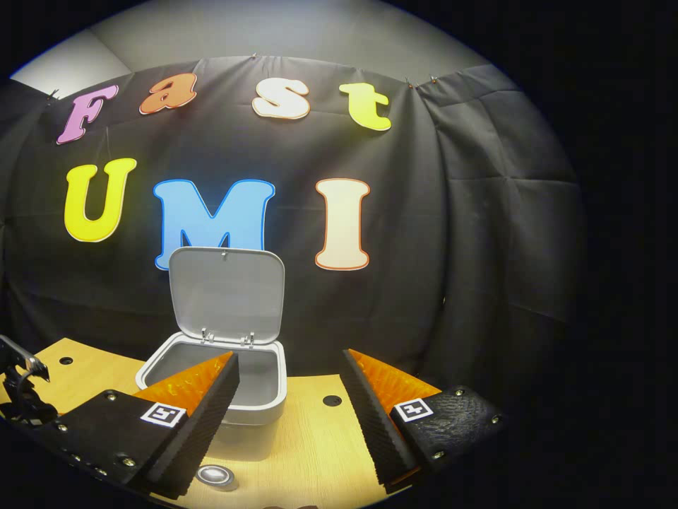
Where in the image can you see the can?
[216, 476]

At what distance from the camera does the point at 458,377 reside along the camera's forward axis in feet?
1.97

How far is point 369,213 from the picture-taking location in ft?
2.21

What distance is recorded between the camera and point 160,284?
47.8cm

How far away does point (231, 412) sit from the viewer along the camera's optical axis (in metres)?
0.17

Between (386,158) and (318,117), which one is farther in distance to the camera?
(386,158)

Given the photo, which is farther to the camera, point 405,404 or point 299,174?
point 299,174

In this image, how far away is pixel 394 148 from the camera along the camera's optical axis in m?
0.69

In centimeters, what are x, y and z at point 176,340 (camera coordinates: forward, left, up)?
(27.7, 25.8, -16.4)

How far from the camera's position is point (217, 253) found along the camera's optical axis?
30.4 cm

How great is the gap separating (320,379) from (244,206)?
63.4cm

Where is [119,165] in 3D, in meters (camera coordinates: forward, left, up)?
(0.374, 0.615, 0.320)

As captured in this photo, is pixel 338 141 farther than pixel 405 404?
Yes

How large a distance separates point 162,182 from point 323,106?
1.864ft

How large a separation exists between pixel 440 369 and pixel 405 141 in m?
0.92

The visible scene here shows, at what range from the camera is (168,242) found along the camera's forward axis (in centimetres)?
47.9

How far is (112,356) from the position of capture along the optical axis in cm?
34.1

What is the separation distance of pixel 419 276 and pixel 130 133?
109.6 cm
